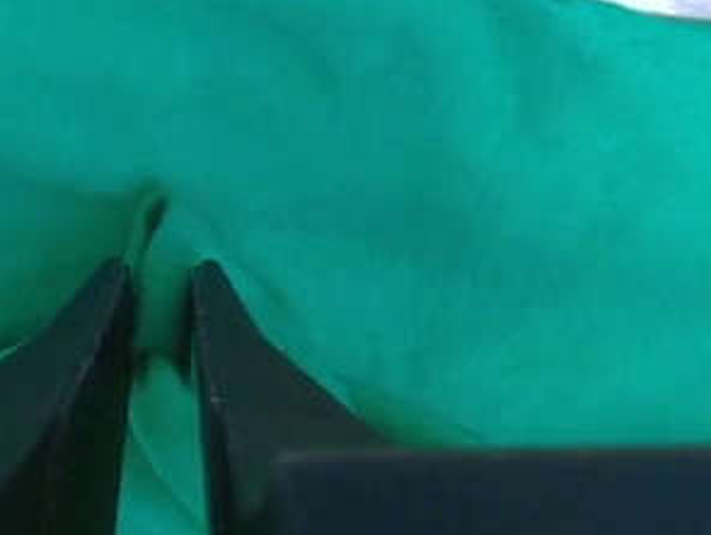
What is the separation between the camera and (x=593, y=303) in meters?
0.203

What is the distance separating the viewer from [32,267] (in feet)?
0.524

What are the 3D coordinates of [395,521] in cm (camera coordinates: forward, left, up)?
(3.4, -0.1, -0.9)

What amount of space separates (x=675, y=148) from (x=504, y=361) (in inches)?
2.11

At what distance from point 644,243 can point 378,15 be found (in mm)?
76

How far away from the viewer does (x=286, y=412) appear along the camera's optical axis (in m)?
0.088

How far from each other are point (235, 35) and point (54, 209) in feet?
0.143

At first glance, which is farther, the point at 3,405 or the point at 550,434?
the point at 550,434

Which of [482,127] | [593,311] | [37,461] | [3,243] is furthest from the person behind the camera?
[593,311]

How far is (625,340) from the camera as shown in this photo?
20.9cm

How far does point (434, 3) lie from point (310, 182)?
0.126ft

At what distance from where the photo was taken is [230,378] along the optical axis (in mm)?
95

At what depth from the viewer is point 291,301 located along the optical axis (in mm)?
182

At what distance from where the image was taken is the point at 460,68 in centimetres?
17.2

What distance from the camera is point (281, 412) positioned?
3.45 inches

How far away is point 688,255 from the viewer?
8.08 inches

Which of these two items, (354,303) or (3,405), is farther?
(354,303)

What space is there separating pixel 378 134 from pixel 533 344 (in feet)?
0.189

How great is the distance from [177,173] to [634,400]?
11.2 cm

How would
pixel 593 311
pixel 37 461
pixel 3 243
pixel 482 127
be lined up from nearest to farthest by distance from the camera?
pixel 37 461 < pixel 3 243 < pixel 482 127 < pixel 593 311

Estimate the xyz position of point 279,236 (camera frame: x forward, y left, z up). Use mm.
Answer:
(176, 14, 6)

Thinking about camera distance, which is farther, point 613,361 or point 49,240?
point 613,361

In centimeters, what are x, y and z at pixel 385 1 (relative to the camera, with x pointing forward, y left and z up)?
(16.2, -0.5, 4.6)
